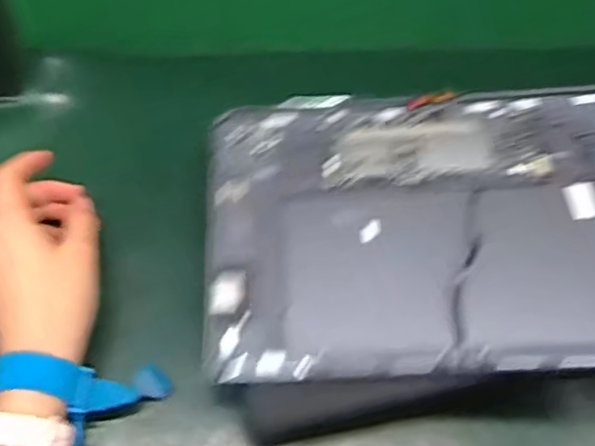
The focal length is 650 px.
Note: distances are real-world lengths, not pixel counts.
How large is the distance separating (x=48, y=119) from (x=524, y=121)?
12.31 inches

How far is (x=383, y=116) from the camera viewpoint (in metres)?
0.405

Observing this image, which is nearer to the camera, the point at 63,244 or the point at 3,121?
the point at 63,244

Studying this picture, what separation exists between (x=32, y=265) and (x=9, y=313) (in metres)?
0.028

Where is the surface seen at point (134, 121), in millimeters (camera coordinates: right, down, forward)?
(-119, -74, 457)

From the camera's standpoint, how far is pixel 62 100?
44.2 centimetres

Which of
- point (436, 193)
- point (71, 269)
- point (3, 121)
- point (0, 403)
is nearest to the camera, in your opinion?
point (0, 403)

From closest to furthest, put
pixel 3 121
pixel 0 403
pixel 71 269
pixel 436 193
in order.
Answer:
1. pixel 0 403
2. pixel 71 269
3. pixel 436 193
4. pixel 3 121

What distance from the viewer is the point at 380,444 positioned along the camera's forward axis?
1.217ft

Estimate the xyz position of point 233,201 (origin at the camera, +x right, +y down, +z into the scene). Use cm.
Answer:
(-3.9, -1.3, 38.2)

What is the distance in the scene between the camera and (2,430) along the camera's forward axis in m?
0.306

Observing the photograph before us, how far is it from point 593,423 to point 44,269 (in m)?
0.325

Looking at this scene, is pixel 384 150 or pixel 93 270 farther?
pixel 384 150

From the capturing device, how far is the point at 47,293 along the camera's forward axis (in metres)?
0.340

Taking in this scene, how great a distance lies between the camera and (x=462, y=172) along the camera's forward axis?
1.258ft

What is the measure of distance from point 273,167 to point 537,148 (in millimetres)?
153

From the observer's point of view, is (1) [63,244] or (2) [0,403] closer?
(2) [0,403]

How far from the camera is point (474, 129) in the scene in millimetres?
399

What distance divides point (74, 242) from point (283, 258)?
0.116 metres

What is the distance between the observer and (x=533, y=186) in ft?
1.238

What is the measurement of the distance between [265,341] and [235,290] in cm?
3.2

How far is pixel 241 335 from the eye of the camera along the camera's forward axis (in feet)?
1.130

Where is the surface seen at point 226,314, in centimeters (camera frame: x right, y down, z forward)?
(-3.9, 4.8, 34.7)
